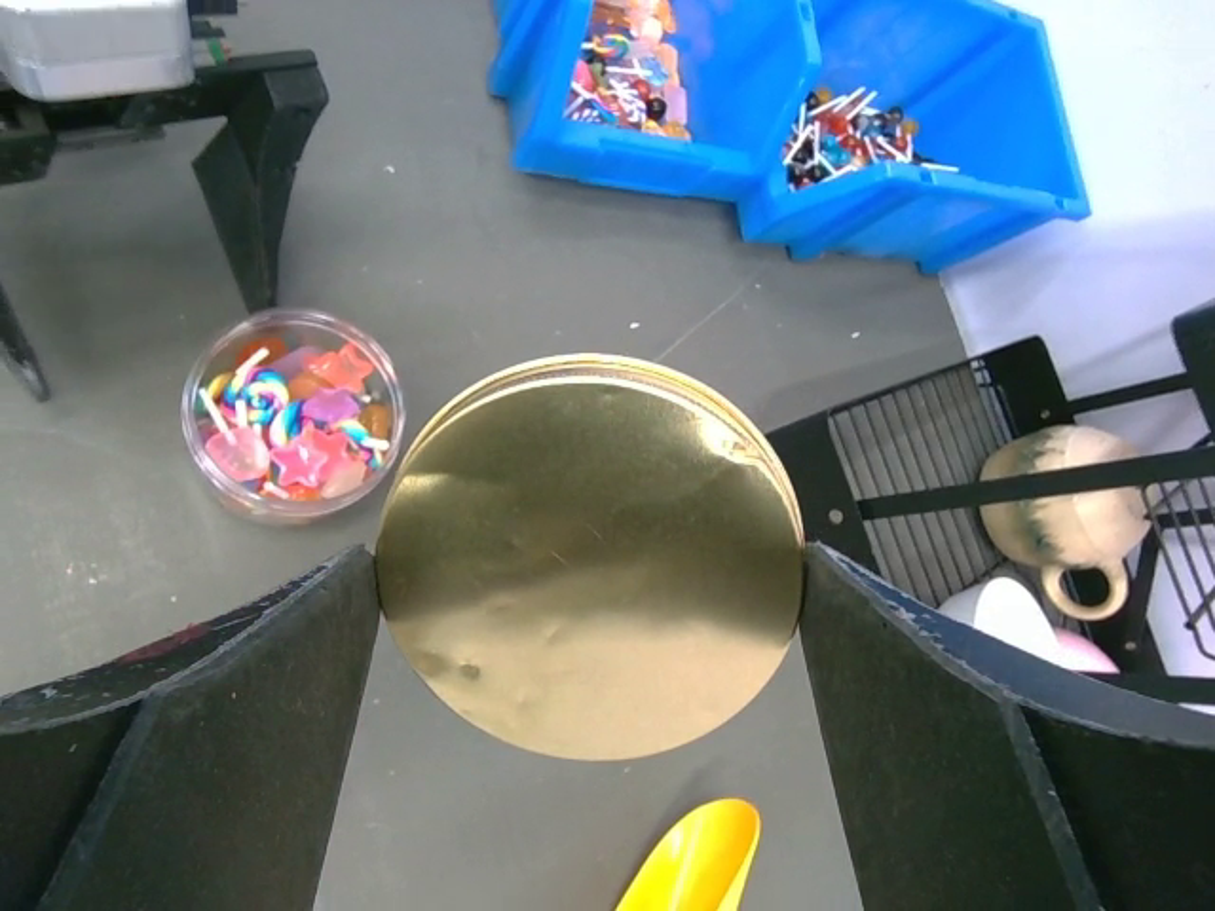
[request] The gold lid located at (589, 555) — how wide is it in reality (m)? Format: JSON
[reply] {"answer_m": 0.079}
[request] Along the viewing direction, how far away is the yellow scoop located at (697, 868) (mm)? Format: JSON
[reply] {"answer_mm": 367}
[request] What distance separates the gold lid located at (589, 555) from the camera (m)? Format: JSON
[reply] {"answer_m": 0.136}
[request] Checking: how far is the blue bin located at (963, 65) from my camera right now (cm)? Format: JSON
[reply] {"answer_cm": 55.1}
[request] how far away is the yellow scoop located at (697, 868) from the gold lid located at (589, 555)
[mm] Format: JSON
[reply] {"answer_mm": 300}
